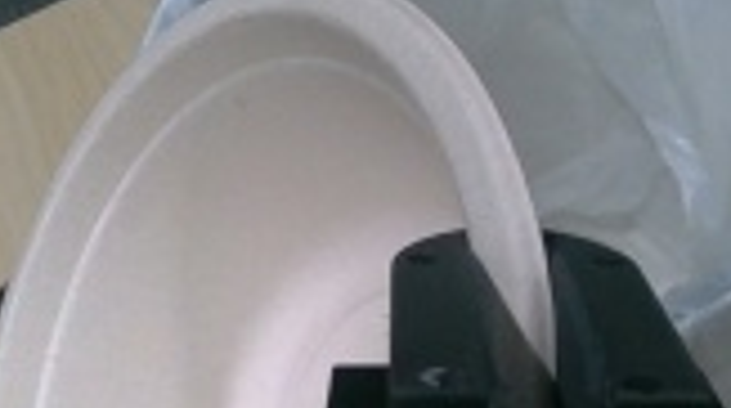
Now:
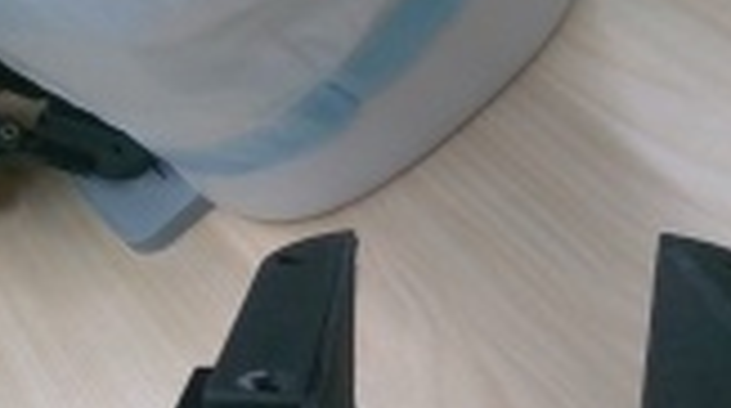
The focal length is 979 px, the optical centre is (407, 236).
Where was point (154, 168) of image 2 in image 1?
out of view
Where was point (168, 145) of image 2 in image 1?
out of view
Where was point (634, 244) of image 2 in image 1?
out of view
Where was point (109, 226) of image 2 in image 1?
out of view
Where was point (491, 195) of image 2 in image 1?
out of view
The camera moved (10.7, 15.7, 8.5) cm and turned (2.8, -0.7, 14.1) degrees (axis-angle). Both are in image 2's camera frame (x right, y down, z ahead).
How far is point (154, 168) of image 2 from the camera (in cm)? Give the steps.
In image 1: out of view, so can't triangulate
Depth ~ 36.1 cm
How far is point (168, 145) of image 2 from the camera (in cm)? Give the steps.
In image 1: out of view, so can't triangulate
Depth ~ 29.0 cm
